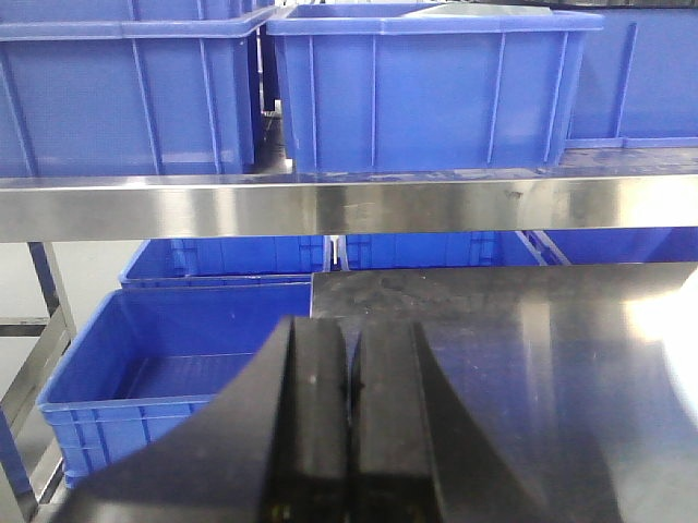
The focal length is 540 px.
From where this photo was taken, how far away is pixel (156, 330) in cm? Number only.

111.2

From the camera's point of view, is pixel (356, 168) more than 30 cm away?

Yes.

Give the depth of pixel (417, 159) relative to the camera. Use cm. Number only.

62.4

Determine the distance from pixel (417, 159) to pixel (490, 433). Use cm. Number only.

33.2

Check whether pixel (490, 433) lies at a greater depth than pixel (518, 216).

No.

Work out how far pixel (327, 186) is from the camera's viewpoint. Use cm. Number only.

56.3

